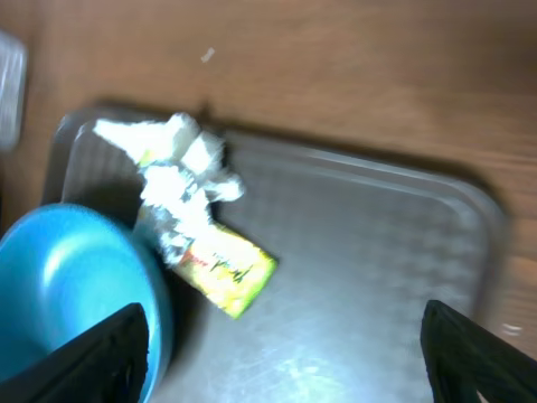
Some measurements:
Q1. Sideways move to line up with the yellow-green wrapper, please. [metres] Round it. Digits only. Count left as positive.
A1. 0.04

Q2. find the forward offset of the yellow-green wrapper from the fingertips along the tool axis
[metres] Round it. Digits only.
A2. 0.18

